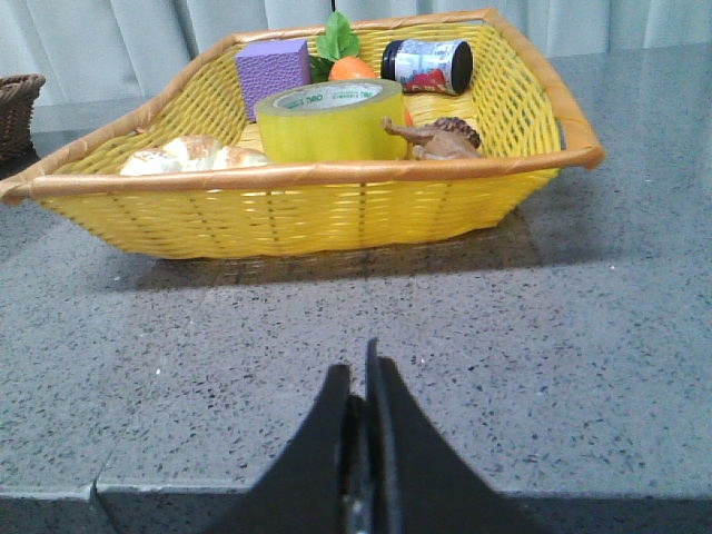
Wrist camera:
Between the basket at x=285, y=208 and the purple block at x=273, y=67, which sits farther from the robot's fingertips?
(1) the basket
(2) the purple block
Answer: 2
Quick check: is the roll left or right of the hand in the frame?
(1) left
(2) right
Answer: 1
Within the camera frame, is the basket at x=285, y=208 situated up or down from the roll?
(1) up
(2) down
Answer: 2
